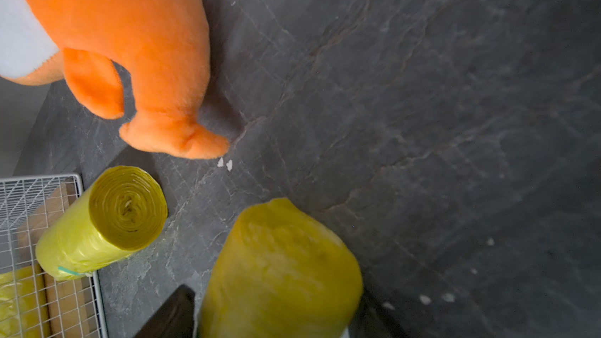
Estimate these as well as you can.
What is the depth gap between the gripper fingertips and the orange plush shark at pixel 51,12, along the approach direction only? 0.072 m
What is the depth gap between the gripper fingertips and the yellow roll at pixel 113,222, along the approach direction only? 0.051 m
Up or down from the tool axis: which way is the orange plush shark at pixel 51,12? up
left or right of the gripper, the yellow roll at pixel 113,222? left
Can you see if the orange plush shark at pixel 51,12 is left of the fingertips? yes
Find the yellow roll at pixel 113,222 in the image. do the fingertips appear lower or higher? lower
